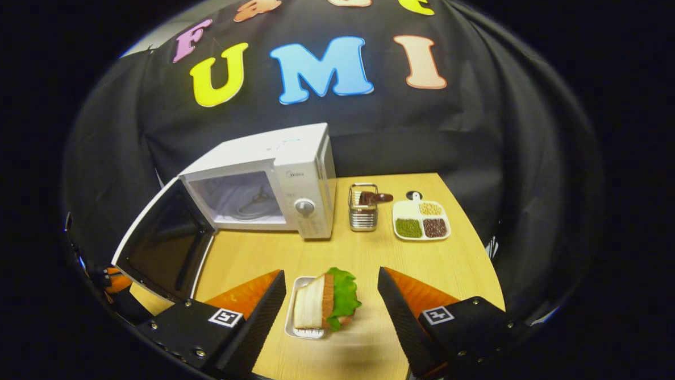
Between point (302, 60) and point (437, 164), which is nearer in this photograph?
point (302, 60)

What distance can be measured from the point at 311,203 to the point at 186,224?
41.1cm

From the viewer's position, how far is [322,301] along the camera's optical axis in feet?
0.663

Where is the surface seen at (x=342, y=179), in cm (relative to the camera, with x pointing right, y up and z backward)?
(2.1, 4.7, -70.6)

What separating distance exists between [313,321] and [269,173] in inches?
12.96

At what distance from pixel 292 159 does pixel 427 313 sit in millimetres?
329

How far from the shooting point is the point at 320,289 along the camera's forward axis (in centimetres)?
22.5

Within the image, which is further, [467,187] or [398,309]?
[467,187]

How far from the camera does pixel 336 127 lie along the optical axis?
2.032ft

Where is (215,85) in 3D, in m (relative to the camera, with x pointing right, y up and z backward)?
(-0.464, 0.467, -0.461)

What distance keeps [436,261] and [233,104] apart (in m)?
0.858

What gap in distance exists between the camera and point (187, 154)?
0.607m

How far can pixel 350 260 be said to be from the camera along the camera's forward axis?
39.2cm

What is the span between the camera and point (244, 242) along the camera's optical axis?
47.9cm

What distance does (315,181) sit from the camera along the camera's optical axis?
0.345 m

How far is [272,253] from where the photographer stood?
435 millimetres

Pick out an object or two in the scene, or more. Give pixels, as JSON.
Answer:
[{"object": "sandwich tray", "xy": [307, 333]}]

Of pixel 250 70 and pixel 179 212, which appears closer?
pixel 179 212
